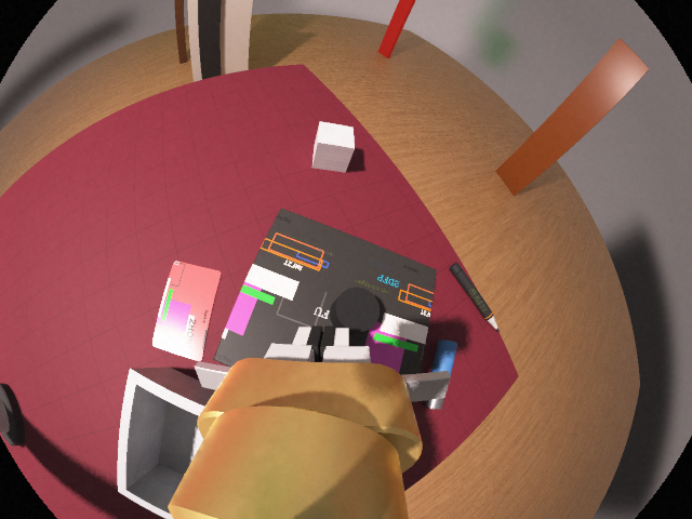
Input: gripper cam: up or down to line up with the cube at (333, 147)?
Output: Needs to go up.
Input: gripper cam: up or down to line up with the battery?
Output: Needs to go down.
Input: gripper cam: up or down to line up with the box at (311, 284)?
Output: Needs to go up.
Input: Is the marker at a distance of less than 4 inches from the tips of the gripper fingers?
Output: No
Input: Forward gap along the gripper's pointing direction between gripper tips and point (210, 125)? Answer in inches.
Output: 6.6 inches or so.
Input: How much should the end effector move right or left, up or down, and forward or back to get to the cap? Answer in inches.
Output: 0.8 inches to the right, 0.3 inches up and 1.2 inches forward in the gripper frame.
Input: Camera view: the box at (311, 284) left or right of the gripper?
Output: Easy: left.
Input: Work out how far the cube at (333, 147) is from the camera's viewpoint. Answer in inches.
Output: Roughly 9.9 inches from the viewpoint.
